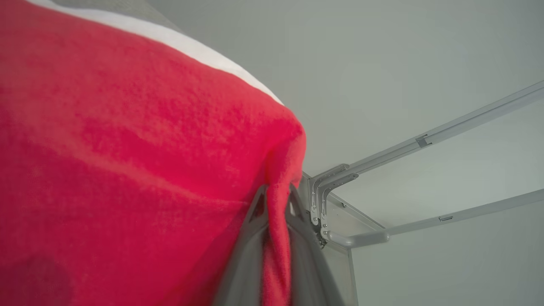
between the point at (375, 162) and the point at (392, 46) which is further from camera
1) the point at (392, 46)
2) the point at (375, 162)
2
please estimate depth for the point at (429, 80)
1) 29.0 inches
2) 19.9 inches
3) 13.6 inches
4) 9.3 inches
2
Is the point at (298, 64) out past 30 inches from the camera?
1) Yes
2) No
2
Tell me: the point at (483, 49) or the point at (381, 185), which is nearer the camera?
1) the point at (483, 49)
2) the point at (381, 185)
1
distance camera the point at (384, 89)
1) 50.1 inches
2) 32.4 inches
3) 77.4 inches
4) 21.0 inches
4
